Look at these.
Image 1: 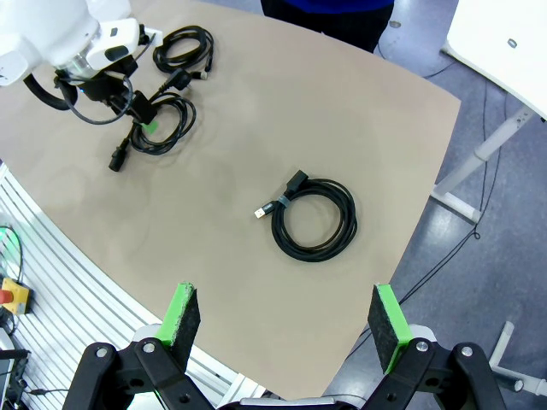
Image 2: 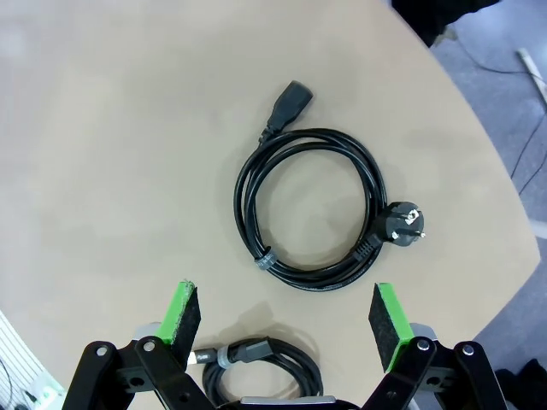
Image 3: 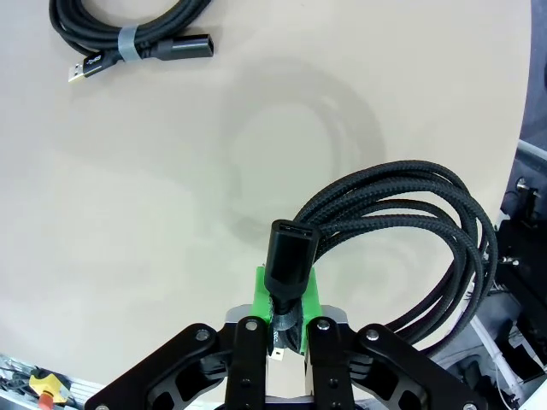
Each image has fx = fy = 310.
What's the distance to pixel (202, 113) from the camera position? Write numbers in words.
eighteen centimetres
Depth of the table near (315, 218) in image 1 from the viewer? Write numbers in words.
forty-six centimetres
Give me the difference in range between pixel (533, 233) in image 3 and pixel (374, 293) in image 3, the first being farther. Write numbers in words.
eighty-two centimetres
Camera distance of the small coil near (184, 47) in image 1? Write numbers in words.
fifty-eight centimetres
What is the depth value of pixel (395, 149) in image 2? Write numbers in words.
twenty-seven centimetres
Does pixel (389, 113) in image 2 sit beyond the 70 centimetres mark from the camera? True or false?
false
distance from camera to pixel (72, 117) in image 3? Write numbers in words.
seventeen centimetres
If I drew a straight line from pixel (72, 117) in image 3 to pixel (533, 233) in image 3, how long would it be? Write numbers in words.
one hundred sixty-two centimetres
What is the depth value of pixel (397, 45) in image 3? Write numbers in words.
seventeen centimetres
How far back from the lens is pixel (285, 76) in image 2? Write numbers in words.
twenty-six centimetres
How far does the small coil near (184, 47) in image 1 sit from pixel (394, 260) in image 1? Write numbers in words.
fifty-eight centimetres
